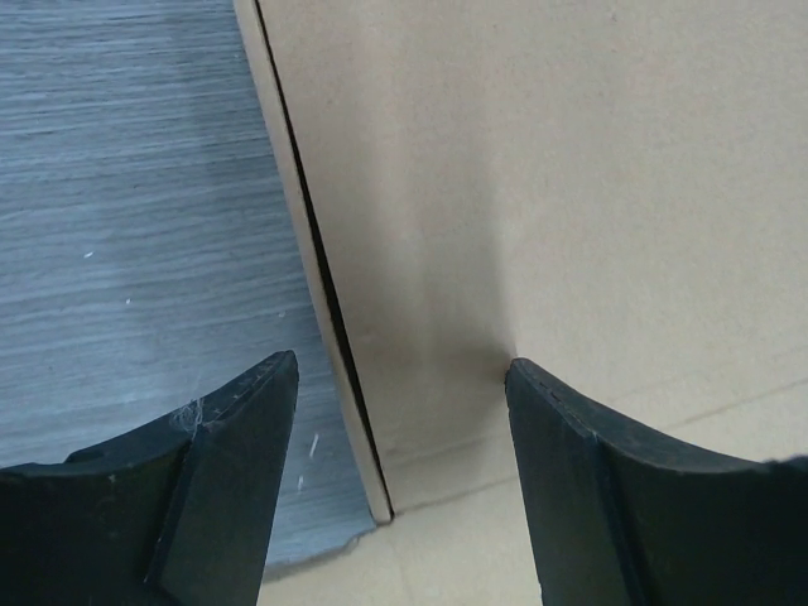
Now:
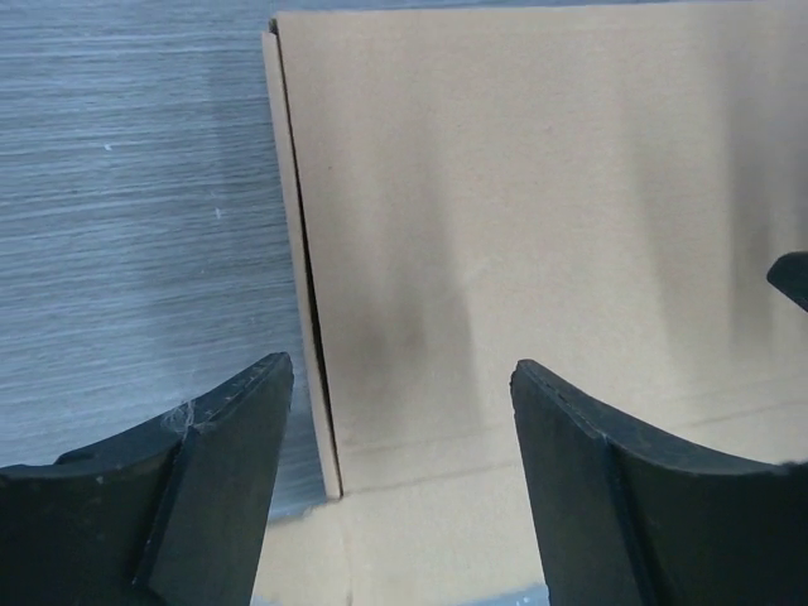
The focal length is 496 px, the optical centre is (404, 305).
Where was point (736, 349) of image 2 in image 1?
out of view
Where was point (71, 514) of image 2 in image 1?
on the gripper
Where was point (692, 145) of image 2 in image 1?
out of view
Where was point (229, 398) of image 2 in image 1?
on the gripper
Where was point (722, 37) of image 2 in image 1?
out of view
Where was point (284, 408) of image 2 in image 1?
on the gripper
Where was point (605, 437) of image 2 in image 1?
on the gripper
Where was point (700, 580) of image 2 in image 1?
on the gripper
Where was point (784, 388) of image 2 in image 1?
out of view
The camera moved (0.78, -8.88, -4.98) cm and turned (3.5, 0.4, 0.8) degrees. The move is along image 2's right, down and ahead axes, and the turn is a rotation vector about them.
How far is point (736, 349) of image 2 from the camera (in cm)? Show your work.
In image 1: out of view, so can't triangulate
Estimated depth ~ 22.0 cm
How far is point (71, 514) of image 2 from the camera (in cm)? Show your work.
In image 1: it moves with the camera, so can't triangulate
Estimated depth ~ 5.3 cm
